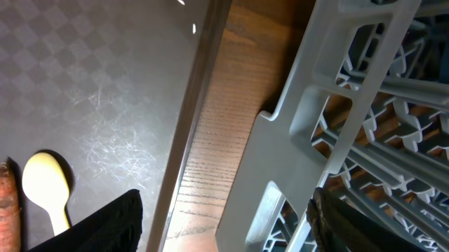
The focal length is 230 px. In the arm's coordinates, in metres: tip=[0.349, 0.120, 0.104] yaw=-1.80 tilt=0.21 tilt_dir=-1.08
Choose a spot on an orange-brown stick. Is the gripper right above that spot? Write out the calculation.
Orange-brown stick: pixel (11, 225)
Spot straight below the gripper: (202, 127)
Error right in the image ≈ -0.162 m
Error up in the image ≈ -0.075 m
Image right, in the arm's axes = (cos(yaw), sin(yaw)) = (cos(-1.80), sin(-1.80)) = (-0.227, -0.974)
Image up, in the arm's axes = (-sin(yaw), cos(yaw)) = (0.974, -0.227)
Move = error right × image right + error up × image up = -0.162 × (-0.227, -0.974) + (-0.075) × (0.974, -0.227) = (-0.036, 0.175) m
Goal = tip + move = (0.349, 0.120) + (-0.036, 0.175) = (0.313, 0.295) m
Distance to move = √((-0.036)² + 0.175²) = 0.179 m
Lined up (within 0.02 m)? 0.179 ≥ 0.02, so no
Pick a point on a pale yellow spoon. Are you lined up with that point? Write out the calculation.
Pale yellow spoon: pixel (44, 182)
Spot straight below the gripper: (202, 127)
Error right in the image ≈ -0.135 m
Error up in the image ≈ -0.041 m
Image right, in the arm's axes = (cos(yaw), sin(yaw)) = (cos(-1.80), sin(-1.80)) = (-0.227, -0.974)
Image up, in the arm's axes = (-sin(yaw), cos(yaw)) = (0.974, -0.227)
Move = error right × image right + error up × image up = -0.135 × (-0.227, -0.974) + (-0.041) × (0.974, -0.227) = (-0.009, 0.141) m
Goal = tip + move = (0.349, 0.120) + (-0.009, 0.141) = (0.340, 0.261) m
Distance to move = √((-0.009)² + 0.141²) = 0.141 m
Lined up (within 0.02 m)? 0.141 ≥ 0.02, so no
